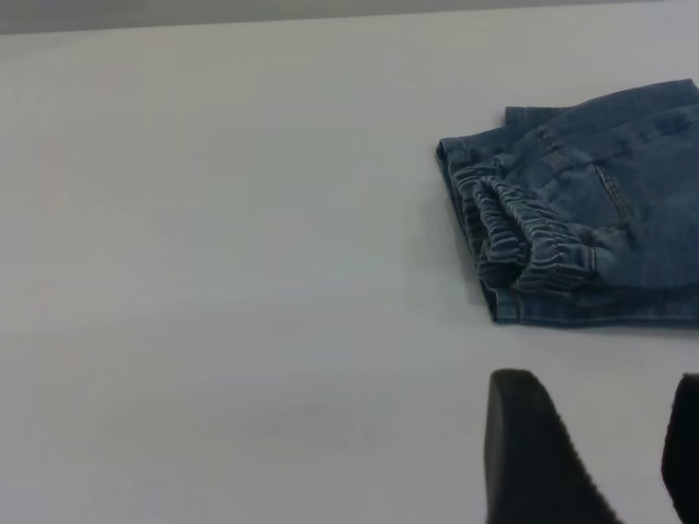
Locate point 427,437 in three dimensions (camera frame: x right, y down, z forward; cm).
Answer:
(4.8, 11.3, 45.4)

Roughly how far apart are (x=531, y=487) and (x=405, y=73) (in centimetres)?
61.3

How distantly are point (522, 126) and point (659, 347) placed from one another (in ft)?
0.76

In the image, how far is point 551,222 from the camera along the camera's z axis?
50.3cm

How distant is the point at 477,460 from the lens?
17.70 inches

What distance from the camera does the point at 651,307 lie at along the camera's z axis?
20.15 inches

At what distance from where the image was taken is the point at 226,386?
46.5 cm

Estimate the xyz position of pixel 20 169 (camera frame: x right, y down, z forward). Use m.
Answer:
(-0.283, -0.085, 0.569)

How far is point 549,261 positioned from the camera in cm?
47.5

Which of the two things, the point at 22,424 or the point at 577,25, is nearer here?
the point at 22,424

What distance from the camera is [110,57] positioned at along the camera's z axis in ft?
2.15

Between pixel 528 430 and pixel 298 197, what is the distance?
1.559ft

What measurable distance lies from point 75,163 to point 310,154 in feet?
0.66

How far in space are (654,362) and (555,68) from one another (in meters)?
0.32

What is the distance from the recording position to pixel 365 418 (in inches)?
17.98

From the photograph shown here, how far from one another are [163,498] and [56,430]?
0.09m

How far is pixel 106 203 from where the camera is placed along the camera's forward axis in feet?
1.81

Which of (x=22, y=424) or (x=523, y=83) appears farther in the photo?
(x=523, y=83)

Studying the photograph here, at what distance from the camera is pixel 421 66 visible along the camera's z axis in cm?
66.5

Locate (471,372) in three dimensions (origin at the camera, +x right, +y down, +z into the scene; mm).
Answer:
(82, 74, 482)

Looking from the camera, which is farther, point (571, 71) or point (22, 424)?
point (571, 71)
